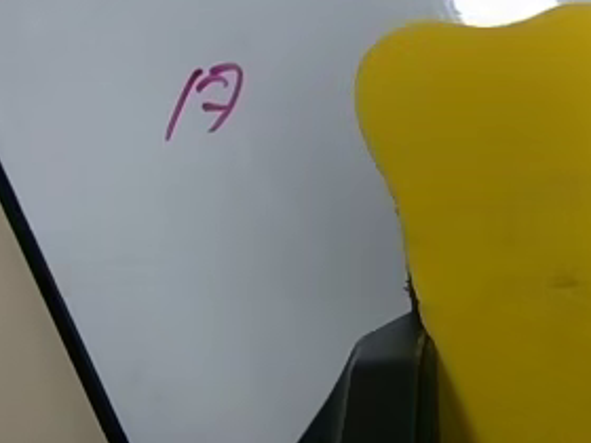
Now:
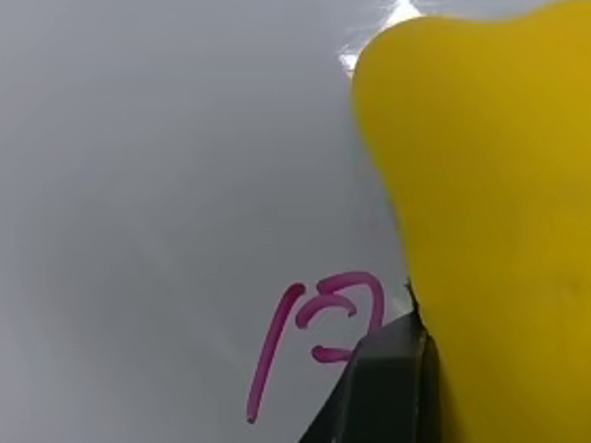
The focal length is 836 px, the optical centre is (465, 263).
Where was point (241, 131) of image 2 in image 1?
[177, 6]
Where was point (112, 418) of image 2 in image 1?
[92, 156]
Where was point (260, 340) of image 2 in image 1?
[172, 121]
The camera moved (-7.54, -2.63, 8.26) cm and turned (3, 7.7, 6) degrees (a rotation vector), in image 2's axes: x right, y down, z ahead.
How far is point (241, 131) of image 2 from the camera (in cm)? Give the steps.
Match in image 1: (177, 6)
Lens distortion: small
Corrected for the turn = (177, 6) rotated by (-3, -7.7, -6) degrees = (25, 78)
Shift in x = 25 - 241 = -216 px
Pixels from centre = 25 - 465 = -440 px
Depth = (focal length * move right - pixels from centre * move ahead) / shift = (836 * (-7.54) - (-440) * 8.26) / (-216) = (-6303.44 - (-3634.4)) / (-216) = -2669.04 / (-216) = 12.4 cm
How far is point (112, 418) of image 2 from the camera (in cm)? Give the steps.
Match in image 1: (92, 156)
Lens distortion: small
Corrected for the turn = (92, 156) rotated by (-3, -7.7, -6) degrees = (-58, 242)
Shift in y = 242 - 418 = -176 px
Pixels from centre = 242 - 263 = -21 px
Depth = (focal length * move down - pixels from centre * move ahead) / shift = (836 * (-2.63) - (-21) * 8.26) / (-176) = (-2198.68 - (-173.46)) / (-176) = -2025.22 / (-176) = 11.5 cm
